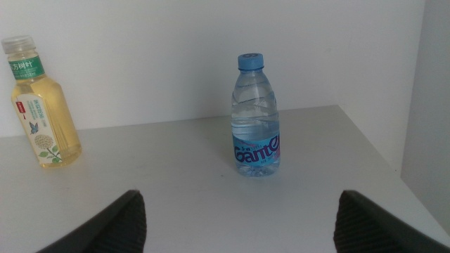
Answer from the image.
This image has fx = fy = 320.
What is the longest dimension of the tea bottle located at [42, 105]? 20.7 cm.
Please tell me the depth of the tea bottle located at [42, 105] as seen from the camera. 47.9 cm.
